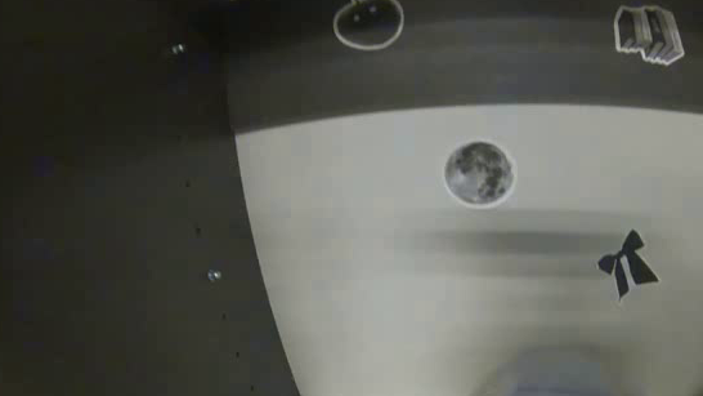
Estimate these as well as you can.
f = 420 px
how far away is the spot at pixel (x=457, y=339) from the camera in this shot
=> 25.6 centimeters.
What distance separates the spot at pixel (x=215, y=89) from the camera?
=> 26.3 centimeters.
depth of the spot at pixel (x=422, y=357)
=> 26.8 centimeters.
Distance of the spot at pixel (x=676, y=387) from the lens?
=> 20.7 centimeters.
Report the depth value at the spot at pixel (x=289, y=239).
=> 28.0 centimeters.
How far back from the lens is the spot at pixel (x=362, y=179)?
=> 25.4 centimeters.
